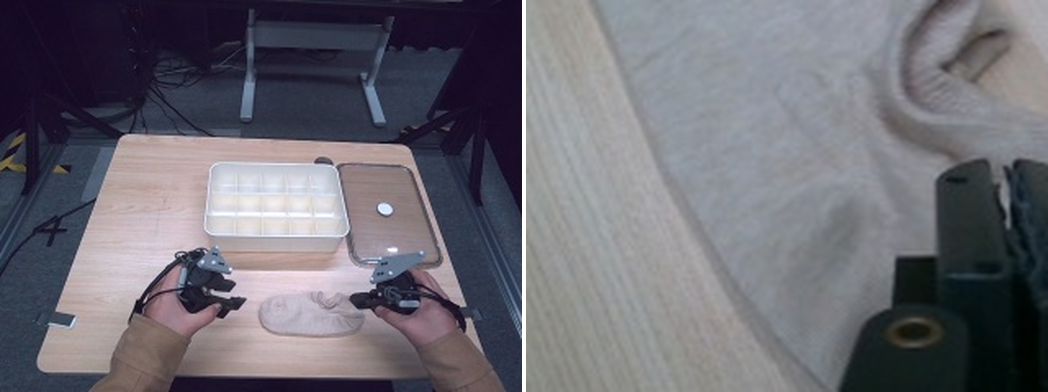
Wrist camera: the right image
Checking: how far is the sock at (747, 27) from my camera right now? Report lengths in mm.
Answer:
roughly 177 mm
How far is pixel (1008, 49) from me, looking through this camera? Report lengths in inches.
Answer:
roughly 6.2 in
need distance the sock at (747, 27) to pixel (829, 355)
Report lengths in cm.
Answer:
roughly 8.3 cm
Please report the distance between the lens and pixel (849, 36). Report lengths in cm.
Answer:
roughly 16.9 cm
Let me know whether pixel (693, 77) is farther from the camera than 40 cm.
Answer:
no
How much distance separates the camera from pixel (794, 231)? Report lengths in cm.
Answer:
roughly 15.8 cm
